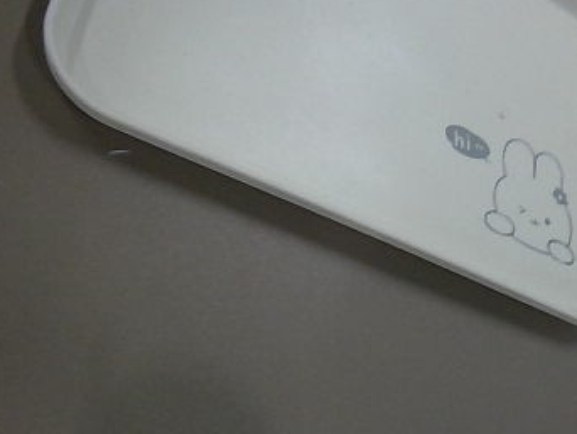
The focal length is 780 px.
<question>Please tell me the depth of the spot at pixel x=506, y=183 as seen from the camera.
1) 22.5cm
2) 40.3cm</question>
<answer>2</answer>
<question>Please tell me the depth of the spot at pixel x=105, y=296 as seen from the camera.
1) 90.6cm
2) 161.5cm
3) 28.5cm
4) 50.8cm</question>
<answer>3</answer>
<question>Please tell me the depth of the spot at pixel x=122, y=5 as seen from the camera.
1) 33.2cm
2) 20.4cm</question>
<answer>1</answer>
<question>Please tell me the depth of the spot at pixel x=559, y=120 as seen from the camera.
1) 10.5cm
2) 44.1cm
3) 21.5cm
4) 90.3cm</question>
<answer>2</answer>
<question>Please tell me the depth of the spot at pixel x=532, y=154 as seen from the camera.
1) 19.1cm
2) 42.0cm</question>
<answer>2</answer>
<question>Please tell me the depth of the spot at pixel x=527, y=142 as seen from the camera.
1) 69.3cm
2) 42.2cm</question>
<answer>2</answer>
